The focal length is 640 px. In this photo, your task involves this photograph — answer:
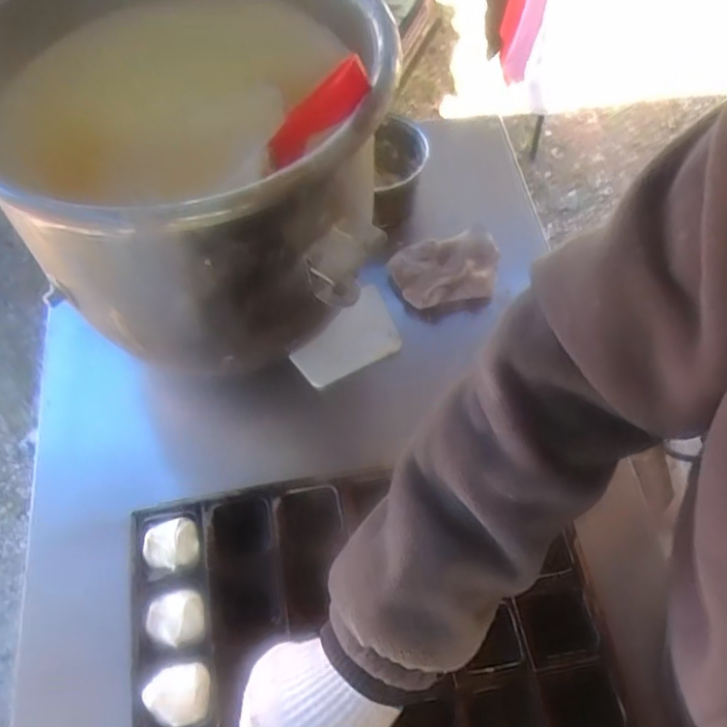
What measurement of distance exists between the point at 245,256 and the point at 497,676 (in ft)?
1.243

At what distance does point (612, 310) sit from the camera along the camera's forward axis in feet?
1.018

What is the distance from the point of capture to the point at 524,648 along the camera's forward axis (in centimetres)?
50.6

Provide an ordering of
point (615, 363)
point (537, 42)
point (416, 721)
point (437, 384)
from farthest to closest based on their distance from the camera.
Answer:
point (537, 42) → point (437, 384) → point (416, 721) → point (615, 363)

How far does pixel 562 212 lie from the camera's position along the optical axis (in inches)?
103.30

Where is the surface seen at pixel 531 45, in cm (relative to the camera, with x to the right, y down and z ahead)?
(65.1, -122.3, 262.8)

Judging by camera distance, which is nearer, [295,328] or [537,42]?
[295,328]

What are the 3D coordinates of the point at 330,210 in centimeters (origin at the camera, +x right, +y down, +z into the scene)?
(-2.5, -11.4, 49.7)

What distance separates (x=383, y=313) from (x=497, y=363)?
0.342 metres

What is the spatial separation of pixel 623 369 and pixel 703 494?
68mm

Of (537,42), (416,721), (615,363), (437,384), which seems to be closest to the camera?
(615,363)

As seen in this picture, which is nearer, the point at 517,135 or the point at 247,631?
the point at 247,631

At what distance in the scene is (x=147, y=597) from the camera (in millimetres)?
533

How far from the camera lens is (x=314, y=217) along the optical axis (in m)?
0.485

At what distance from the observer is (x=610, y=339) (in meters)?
0.314

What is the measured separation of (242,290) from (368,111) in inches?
5.90

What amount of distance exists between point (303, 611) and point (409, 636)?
194mm

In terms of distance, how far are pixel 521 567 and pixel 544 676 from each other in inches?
7.01

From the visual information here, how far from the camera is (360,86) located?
48.1 cm

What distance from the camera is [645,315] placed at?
302mm

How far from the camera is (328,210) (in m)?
0.495

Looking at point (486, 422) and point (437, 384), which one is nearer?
point (486, 422)

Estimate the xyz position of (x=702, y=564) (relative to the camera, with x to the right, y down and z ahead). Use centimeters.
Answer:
(15.2, 9.0, 28.3)
